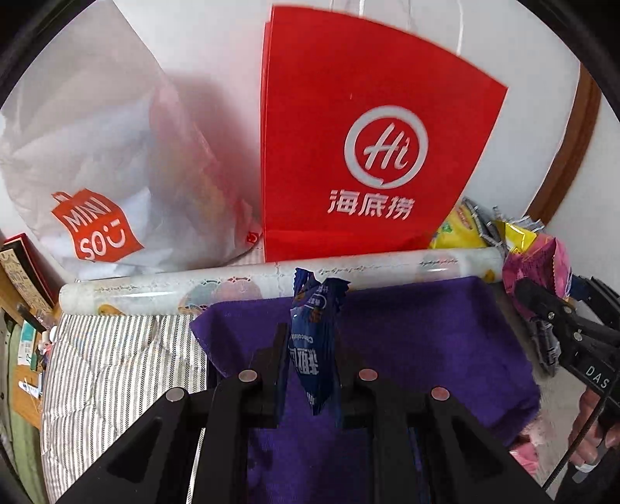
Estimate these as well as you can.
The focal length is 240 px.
Q1. the depth at point (239,237)?
A1. The camera is separated from point (239,237) by 26.9 cm.

Q2. Along the viewing direction, how far away is the red paper bag @ (368,135)?
A2. The red paper bag @ (368,135) sits 17.7 cm from the camera.

Q3. Report the depth value at point (121,263).
A3. The camera sees point (121,263) at a depth of 18.5 cm.

Q4. Determine whether the thin blue packet @ (315,349) or the purple cloth @ (426,341) is closer to the camera.
A4. When the thin blue packet @ (315,349) and the purple cloth @ (426,341) are compared by distance to the camera, the closer is the thin blue packet.

Q5. what is distance of the patterned roll @ (387,263) to the camera
A5. The z-distance from the camera to the patterned roll @ (387,263) is 24.1 cm.

Q6. Can you tell how far the white plastic bag @ (116,155) is from the camera?
A6. The picture puts the white plastic bag @ (116,155) at a depth of 11.2 cm.

Q7. Nearer to camera: point (392,209), or point (255,464)?
A7. Measured from the camera, the closer of point (392,209) and point (255,464) is point (255,464).

